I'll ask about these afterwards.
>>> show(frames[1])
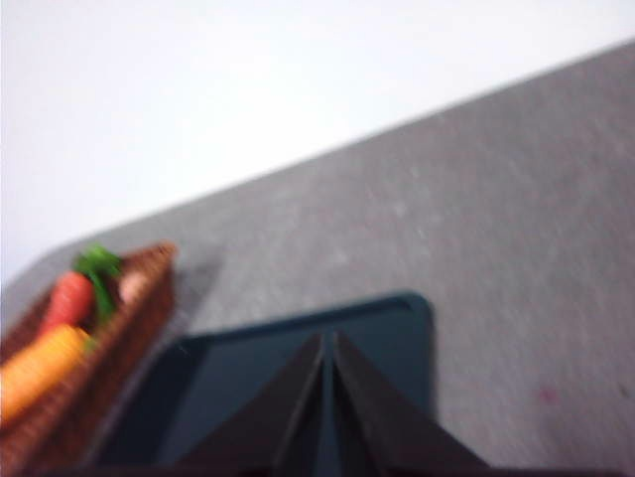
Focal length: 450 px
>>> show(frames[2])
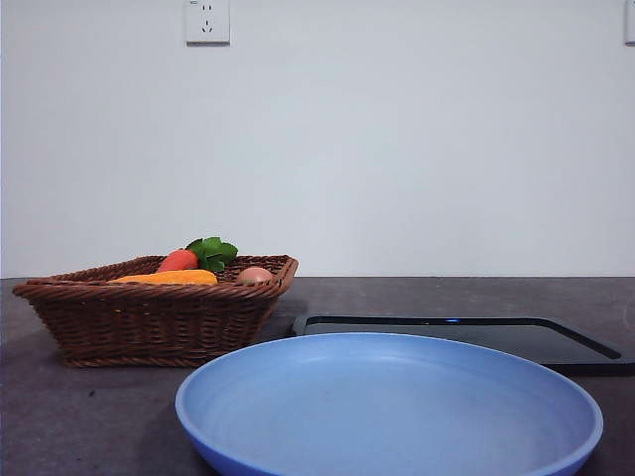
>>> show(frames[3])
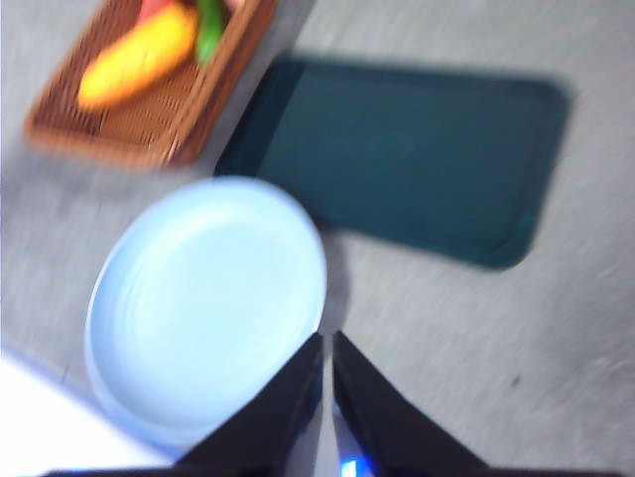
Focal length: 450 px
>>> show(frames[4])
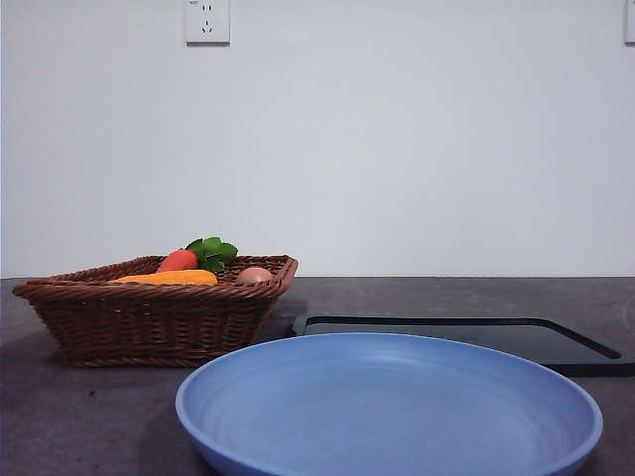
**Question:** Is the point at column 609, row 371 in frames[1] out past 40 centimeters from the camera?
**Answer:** No

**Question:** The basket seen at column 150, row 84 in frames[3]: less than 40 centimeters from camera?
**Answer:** No

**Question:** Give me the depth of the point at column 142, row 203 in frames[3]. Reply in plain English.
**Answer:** It's roughly 42.7 centimeters from the lens.

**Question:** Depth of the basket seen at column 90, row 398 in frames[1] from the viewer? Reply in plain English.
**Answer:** That's 38.4 centimeters.

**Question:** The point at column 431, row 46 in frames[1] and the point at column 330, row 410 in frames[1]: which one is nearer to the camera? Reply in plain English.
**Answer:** It's the point at column 330, row 410 in frames[1].

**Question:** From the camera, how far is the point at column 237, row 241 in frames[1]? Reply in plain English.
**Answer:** I'd estimate 59.5 centimeters.

